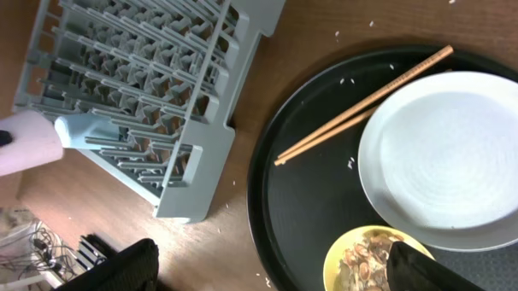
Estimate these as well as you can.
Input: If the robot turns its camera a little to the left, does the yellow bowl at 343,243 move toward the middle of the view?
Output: No
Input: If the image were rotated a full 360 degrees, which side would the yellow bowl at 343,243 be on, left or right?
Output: Right
